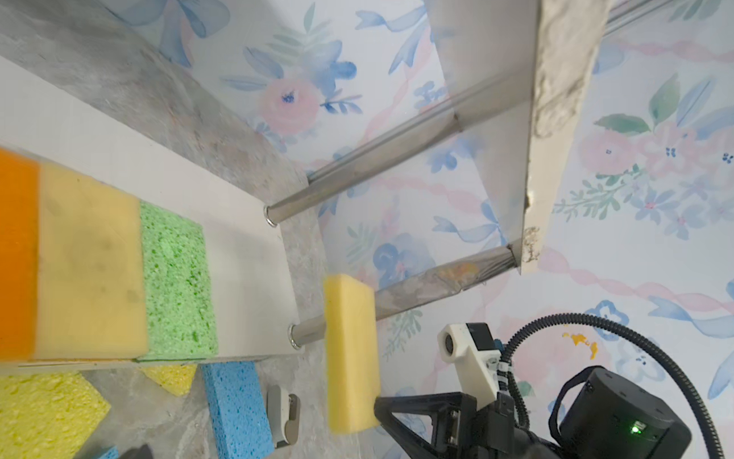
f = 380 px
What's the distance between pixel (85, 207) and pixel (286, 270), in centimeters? 28.4 centimeters
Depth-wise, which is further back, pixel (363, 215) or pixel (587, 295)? pixel (363, 215)
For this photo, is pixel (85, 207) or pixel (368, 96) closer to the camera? pixel (85, 207)
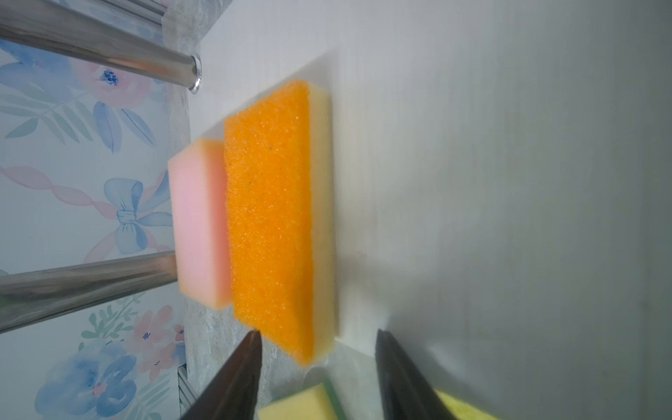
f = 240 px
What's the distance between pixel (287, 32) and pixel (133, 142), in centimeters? 50.2 centimeters
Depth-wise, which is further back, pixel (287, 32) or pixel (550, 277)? pixel (287, 32)
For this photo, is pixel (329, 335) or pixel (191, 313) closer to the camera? pixel (329, 335)
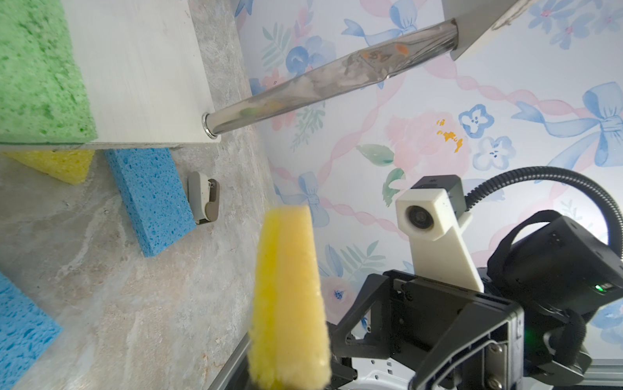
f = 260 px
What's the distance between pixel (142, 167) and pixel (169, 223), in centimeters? 6.5 centimeters
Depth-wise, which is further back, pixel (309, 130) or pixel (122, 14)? pixel (309, 130)
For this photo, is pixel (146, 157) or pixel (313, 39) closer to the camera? pixel (146, 157)
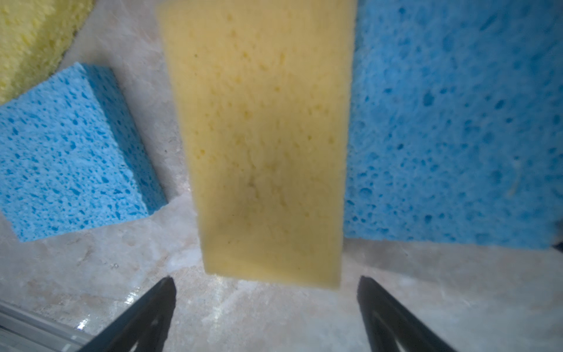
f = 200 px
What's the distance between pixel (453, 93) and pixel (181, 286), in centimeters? 18.4 centimeters
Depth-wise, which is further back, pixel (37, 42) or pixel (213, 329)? pixel (213, 329)
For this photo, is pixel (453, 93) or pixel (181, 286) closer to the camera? pixel (453, 93)
